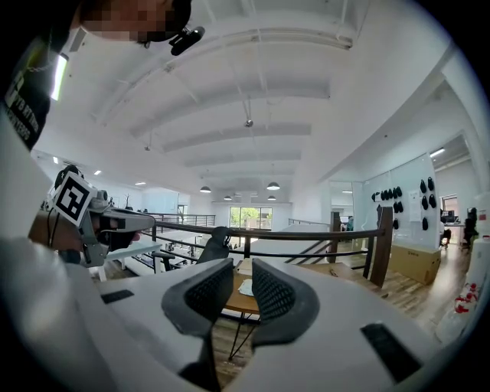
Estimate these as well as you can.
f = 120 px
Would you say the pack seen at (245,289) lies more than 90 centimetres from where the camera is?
No
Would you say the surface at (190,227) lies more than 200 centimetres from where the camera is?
No
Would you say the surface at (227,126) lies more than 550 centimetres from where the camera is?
No
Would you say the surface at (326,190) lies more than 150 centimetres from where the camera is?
Yes
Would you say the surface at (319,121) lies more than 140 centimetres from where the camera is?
Yes
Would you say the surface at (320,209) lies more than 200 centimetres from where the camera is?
Yes
